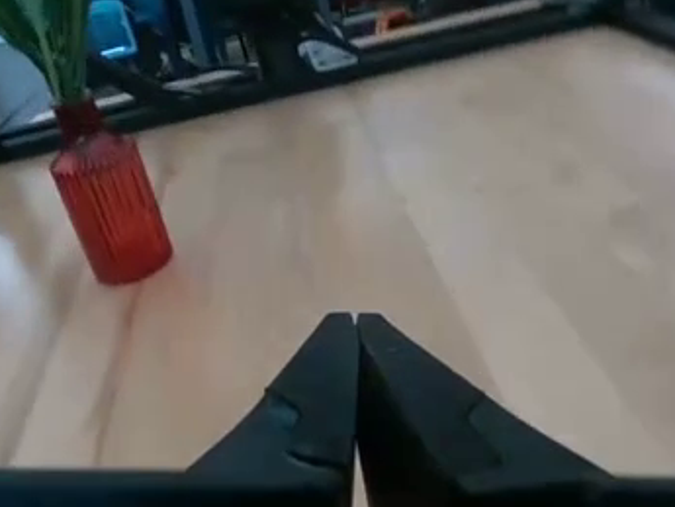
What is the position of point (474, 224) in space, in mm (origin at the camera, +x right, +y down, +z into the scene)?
(88, -19, 416)

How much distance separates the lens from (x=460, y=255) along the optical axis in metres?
0.390

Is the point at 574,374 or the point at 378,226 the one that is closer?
the point at 574,374

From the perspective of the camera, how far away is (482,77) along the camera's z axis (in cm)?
64.8

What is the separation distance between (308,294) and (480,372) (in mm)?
118

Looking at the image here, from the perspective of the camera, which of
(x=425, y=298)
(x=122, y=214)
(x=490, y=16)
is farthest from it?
(x=490, y=16)

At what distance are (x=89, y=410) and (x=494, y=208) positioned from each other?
280mm

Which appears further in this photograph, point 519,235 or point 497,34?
point 497,34

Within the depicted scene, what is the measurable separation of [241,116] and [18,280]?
0.309 metres

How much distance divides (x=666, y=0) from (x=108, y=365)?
0.705 m

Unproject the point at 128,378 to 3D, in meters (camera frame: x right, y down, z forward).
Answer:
(-0.115, 0.069, 0.341)

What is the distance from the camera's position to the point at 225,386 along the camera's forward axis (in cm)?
32.5

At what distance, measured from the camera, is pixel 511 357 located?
12.23 inches

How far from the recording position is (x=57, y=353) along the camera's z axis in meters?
0.372

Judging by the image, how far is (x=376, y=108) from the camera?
626mm

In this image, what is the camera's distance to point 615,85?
57.1 cm

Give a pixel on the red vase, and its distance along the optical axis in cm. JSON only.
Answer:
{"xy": [110, 206], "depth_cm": 40.1}

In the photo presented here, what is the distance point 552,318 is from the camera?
1.081ft
